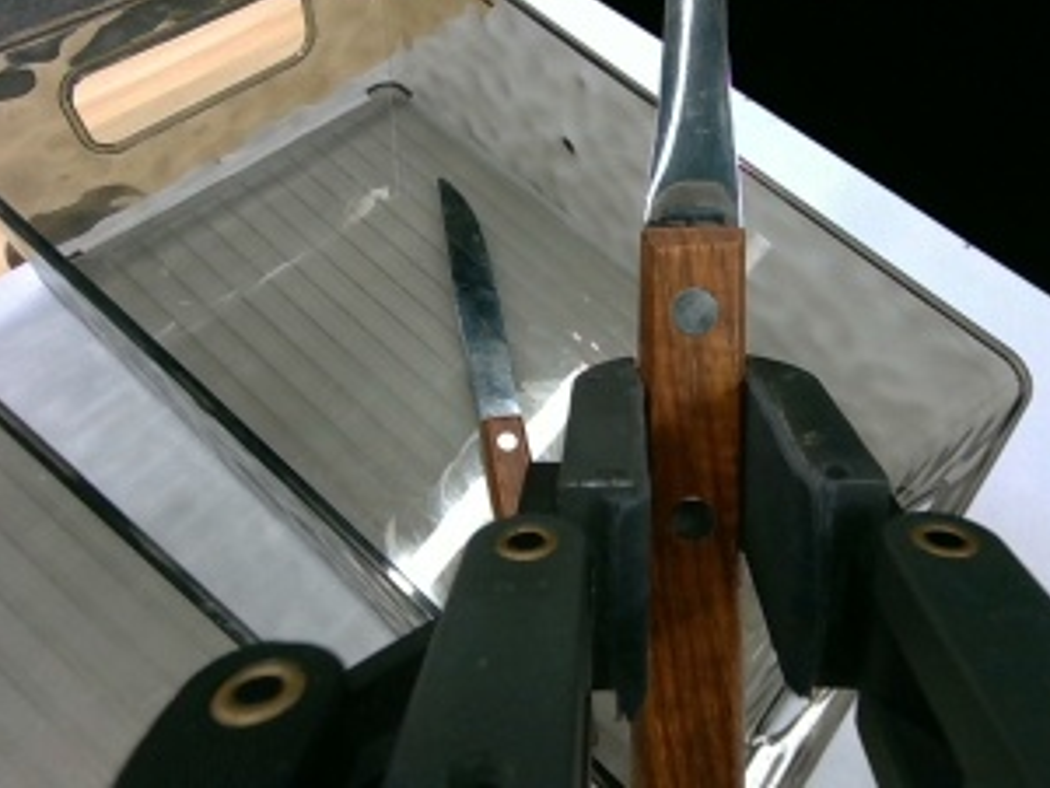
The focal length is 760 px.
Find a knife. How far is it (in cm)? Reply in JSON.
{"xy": [691, 323], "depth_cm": 8.5}
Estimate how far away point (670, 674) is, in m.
0.088
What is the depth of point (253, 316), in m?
0.255
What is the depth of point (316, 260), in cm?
27.0
